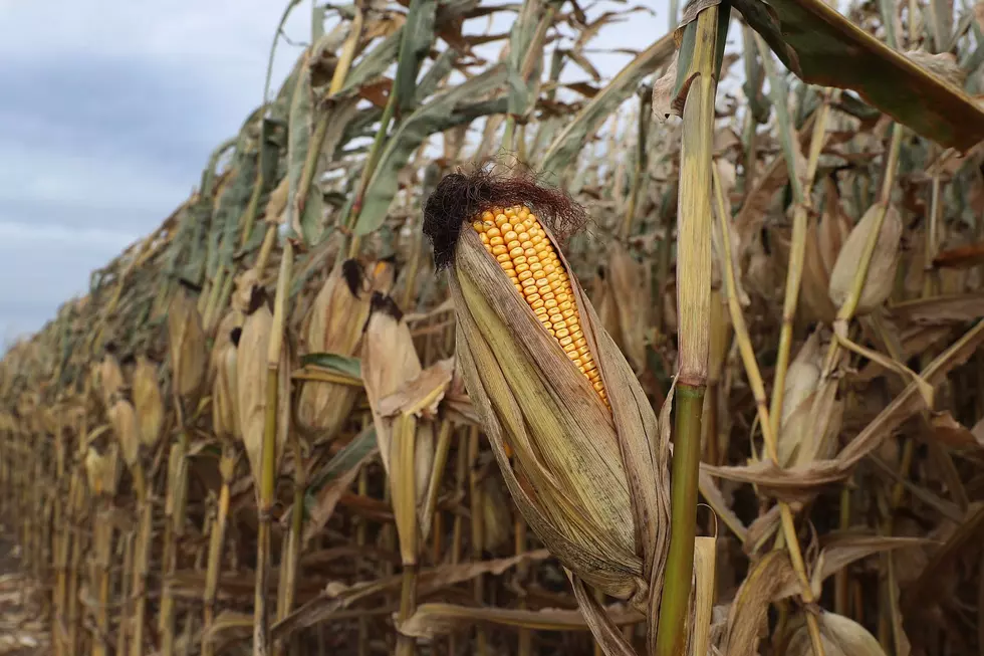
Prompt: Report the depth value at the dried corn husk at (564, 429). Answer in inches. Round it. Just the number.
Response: 22

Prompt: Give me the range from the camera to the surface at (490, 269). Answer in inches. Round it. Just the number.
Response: 22

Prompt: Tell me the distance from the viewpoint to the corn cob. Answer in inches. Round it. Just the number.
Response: 22

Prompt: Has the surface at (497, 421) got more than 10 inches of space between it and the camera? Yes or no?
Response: yes

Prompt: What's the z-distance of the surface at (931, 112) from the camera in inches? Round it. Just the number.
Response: 24

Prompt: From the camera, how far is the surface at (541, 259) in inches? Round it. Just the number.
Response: 22

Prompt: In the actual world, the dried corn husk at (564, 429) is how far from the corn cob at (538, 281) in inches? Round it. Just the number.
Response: 3

